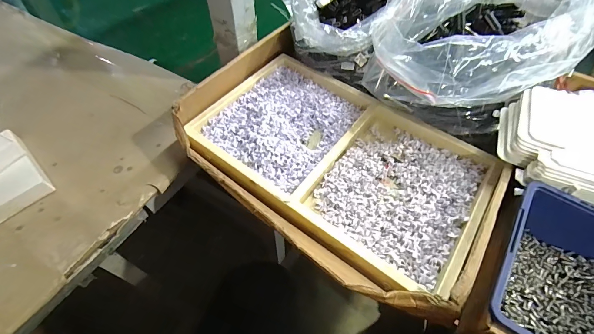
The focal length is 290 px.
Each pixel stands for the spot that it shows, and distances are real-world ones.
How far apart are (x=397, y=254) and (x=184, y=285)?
1.020 m

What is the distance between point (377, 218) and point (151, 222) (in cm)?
99.2

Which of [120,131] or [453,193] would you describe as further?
[120,131]

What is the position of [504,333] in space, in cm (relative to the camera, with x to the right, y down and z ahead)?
(14.9, 12.0, 20.9)

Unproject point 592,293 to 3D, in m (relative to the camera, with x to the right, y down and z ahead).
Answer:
(0.263, 0.113, 0.258)

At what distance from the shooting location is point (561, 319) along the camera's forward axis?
250 mm

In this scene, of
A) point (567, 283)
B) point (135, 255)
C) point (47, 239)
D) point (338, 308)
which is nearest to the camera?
point (567, 283)

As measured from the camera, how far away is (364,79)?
1.190ft

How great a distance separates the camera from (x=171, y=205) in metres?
1.100

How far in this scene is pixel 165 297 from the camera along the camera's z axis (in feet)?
3.469

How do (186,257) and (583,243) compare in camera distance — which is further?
(186,257)

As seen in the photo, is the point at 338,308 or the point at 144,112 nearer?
the point at 144,112

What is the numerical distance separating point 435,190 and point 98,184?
38.3 centimetres

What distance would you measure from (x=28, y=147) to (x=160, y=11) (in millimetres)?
372

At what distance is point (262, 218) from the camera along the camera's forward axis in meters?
0.284

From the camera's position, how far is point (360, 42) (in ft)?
1.145

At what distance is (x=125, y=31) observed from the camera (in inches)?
20.80

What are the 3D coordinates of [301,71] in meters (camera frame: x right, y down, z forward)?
(0.006, -0.139, 0.425)

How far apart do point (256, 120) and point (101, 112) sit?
0.756ft

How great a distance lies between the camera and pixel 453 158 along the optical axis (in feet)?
1.148

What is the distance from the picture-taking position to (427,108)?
0.338 meters

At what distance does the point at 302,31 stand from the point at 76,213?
335 millimetres

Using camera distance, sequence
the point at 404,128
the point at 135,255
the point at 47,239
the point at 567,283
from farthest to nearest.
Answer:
the point at 135,255, the point at 404,128, the point at 47,239, the point at 567,283
